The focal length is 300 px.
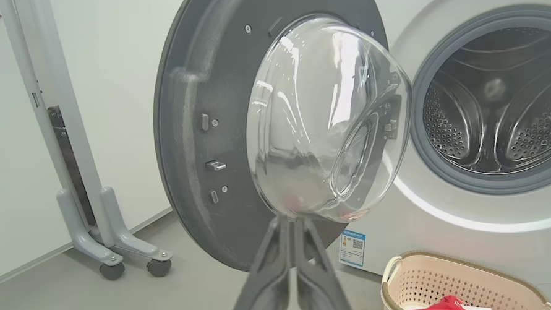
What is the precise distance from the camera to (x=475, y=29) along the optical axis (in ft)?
1.69

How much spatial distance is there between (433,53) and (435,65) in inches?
0.85

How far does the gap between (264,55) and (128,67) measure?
2.367 feet

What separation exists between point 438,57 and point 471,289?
18.88 inches

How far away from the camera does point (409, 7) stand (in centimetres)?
55.5

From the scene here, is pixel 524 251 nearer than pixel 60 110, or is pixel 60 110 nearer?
pixel 524 251

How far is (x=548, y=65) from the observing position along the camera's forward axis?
0.49 meters

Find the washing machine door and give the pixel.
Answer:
(200,109)

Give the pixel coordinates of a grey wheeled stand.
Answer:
(82, 215)

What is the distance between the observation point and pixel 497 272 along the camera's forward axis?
0.57 m

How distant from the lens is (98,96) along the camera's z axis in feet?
2.80

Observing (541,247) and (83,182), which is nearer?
(541,247)

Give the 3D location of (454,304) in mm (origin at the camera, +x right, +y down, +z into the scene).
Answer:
(375, 312, 579)

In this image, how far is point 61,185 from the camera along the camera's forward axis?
82.6 cm

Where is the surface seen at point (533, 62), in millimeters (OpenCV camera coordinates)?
(441, -160, 505)

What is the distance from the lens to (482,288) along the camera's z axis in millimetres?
575

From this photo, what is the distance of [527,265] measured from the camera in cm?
56.4

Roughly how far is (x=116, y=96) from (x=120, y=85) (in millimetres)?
36
